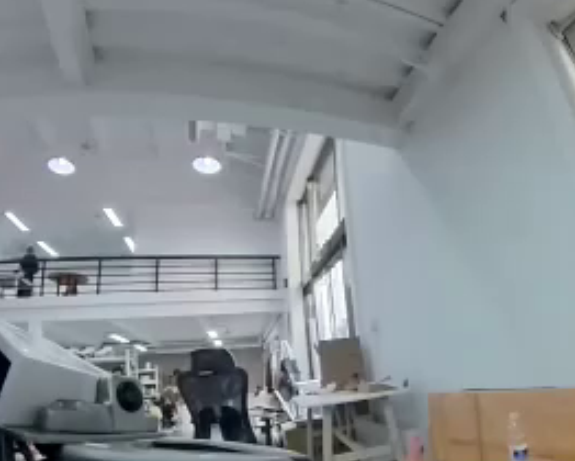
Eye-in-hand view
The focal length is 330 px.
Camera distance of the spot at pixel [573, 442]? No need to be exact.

It's 26 inches away.

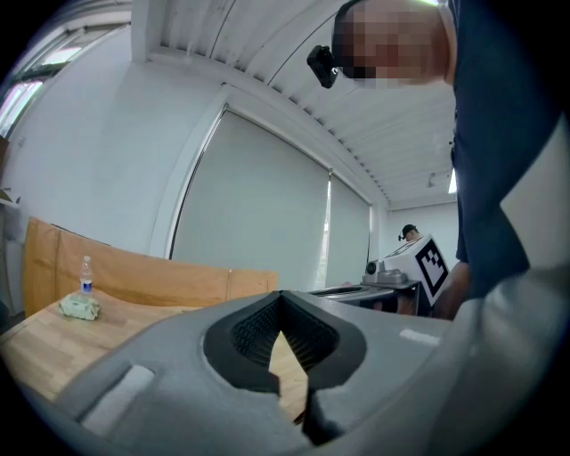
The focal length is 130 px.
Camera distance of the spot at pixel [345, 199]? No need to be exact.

It's 88 inches away.

